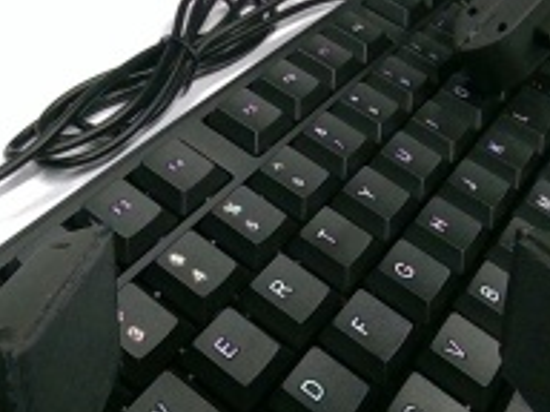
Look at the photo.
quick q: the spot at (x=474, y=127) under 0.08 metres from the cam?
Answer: no
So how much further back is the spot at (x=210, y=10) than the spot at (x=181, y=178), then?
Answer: 0.08 metres
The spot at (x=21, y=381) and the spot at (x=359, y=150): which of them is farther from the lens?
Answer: the spot at (x=359, y=150)
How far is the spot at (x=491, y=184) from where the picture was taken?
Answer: 0.17 metres
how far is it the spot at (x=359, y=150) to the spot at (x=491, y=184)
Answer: 0.04 metres
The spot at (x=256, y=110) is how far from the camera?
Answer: 0.17 metres
